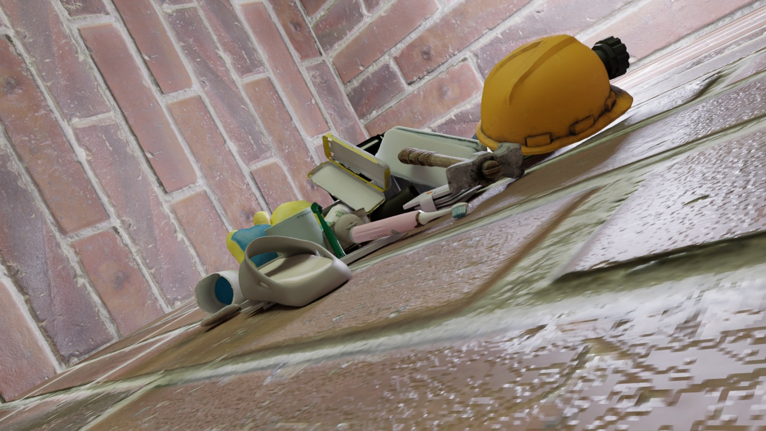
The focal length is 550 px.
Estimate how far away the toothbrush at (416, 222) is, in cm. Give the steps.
Opposite edges: (350, 236), (467, 206)
Real size parallel to the image plane ~ 16.7 cm
Size in the image = sqrt((467 - 350)**2 + (236 - 206)**2) = 121 px
Distance from the camera = focal length * real size / size in the image = 550 * 16.7 / 121 = 75.9 cm
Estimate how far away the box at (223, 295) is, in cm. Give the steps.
Opposite edges: (212, 273), (224, 320)
Real size parallel to the image plane ~ 8.5 cm
Size in the image = sqrt((224 - 212)**2 + (320 - 273)**2) = 49 px
Distance from the camera = focal length * real size / size in the image = 550 * 8.5 / 49 = 95.4 cm
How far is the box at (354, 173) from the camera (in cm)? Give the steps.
Opposite edges: (316, 166), (384, 201)
Real size parallel to the image plane ~ 15.3 cm
Size in the image = sqrt((384 - 316)**2 + (201 - 166)**2) = 76 px
Distance from the camera = focal length * real size / size in the image = 550 * 15.3 / 76 = 110.7 cm
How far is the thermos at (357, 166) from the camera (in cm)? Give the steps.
Opposite edges: (322, 139), (390, 182)
Real size parallel to the image plane ~ 18.1 cm
Size in the image = sqrt((390 - 322)**2 + (182 - 139)**2) = 80 px
Distance from the camera = focal length * real size / size in the image = 550 * 18.1 / 80 = 124.4 cm
